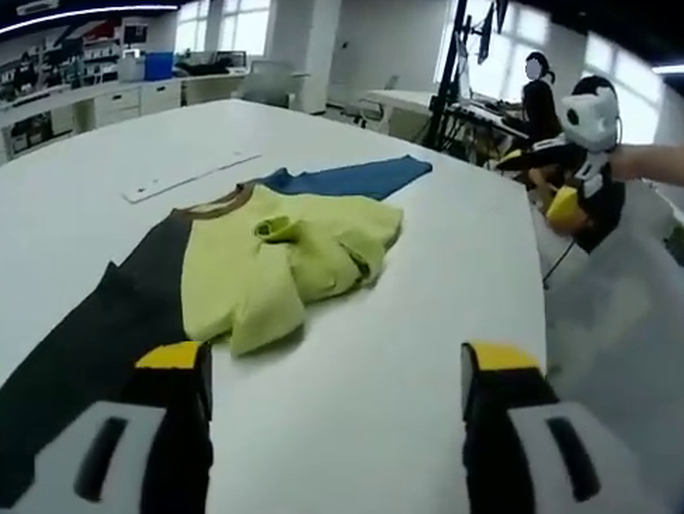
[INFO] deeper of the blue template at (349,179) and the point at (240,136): the point at (240,136)
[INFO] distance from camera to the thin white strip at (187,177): 17 in
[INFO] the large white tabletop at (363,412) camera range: 8 in
